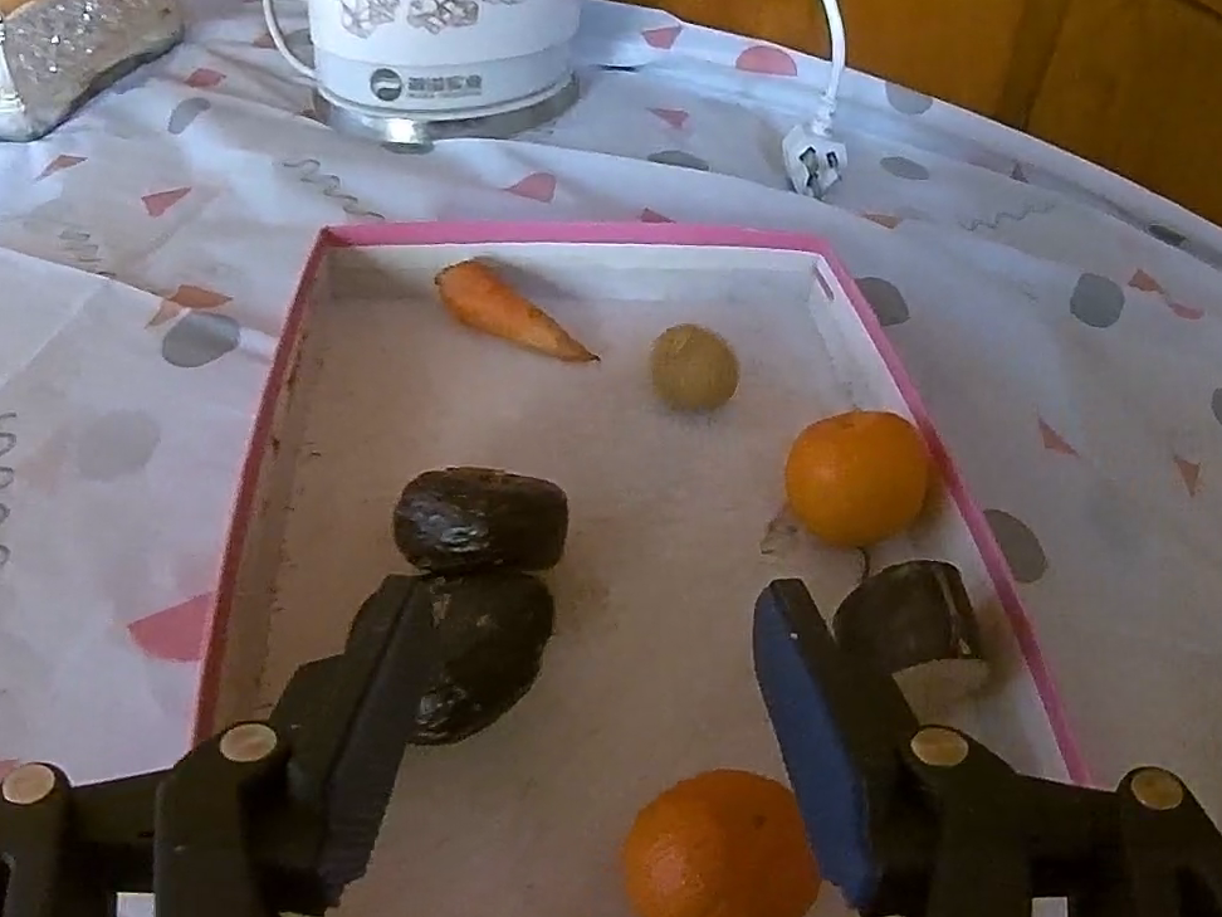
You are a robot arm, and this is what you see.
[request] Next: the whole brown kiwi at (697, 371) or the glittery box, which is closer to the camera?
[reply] The whole brown kiwi.
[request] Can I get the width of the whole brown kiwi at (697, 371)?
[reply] 1.1 inches.
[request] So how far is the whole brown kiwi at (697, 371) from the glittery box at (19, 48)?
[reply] 17.3 inches.
